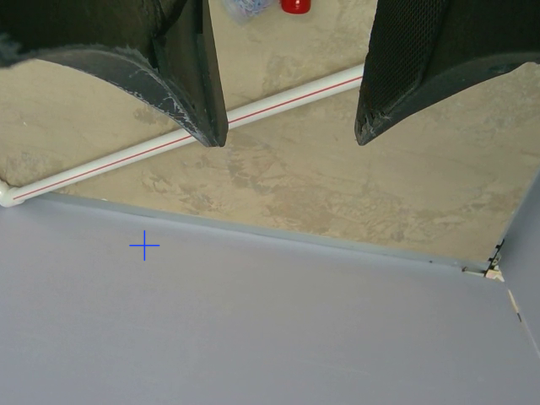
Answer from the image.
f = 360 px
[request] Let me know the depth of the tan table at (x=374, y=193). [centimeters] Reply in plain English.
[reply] Depth: 56.9 cm.
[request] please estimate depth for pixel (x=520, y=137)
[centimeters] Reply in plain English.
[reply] Approximately 48.1 cm.
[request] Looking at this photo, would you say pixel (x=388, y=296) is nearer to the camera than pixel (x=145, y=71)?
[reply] Nope.
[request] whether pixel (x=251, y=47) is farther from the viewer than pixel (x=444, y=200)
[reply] Nope.
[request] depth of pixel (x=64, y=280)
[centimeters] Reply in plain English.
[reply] Around 55.6 cm.
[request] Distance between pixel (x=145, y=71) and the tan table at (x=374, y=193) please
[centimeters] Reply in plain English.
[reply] Straight line: 52.8 cm.
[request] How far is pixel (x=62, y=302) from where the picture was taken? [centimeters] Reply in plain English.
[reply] The depth is 52.2 cm.
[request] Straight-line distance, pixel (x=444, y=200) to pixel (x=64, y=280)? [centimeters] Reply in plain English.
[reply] 59.7 cm
